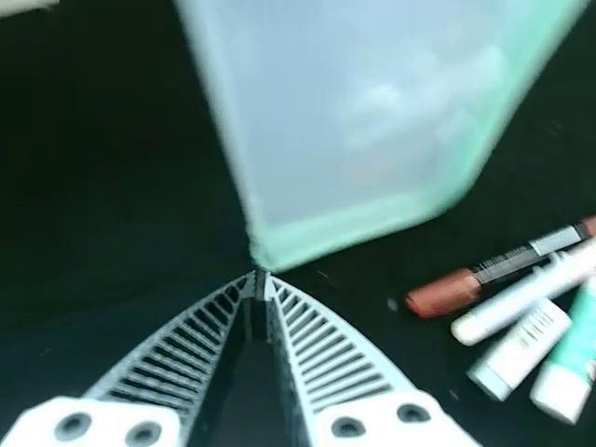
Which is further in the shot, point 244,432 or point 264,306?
point 244,432

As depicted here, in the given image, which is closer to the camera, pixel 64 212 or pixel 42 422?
pixel 42 422

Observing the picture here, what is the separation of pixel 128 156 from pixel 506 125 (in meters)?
0.281

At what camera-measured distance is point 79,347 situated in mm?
270

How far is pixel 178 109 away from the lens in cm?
33.7

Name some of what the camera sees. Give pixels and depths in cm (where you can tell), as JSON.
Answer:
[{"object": "pouch", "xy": [372, 122]}, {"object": "brown marker", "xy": [466, 284], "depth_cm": 25.2}]

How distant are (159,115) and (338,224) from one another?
0.173 metres

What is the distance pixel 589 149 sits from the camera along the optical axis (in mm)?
287

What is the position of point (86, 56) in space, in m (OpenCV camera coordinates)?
(-0.184, -0.146, 0.366)

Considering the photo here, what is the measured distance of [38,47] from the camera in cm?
37.5

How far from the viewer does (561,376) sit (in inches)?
8.91

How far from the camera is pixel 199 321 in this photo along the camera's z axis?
0.110 metres

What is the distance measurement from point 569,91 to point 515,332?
7.29 inches

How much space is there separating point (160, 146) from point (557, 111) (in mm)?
292

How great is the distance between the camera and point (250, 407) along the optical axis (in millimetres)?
246

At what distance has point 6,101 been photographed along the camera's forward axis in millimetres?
358

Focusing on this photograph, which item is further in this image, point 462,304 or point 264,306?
point 462,304

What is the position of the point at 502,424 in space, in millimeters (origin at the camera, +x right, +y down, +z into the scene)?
(111, 108, 230)
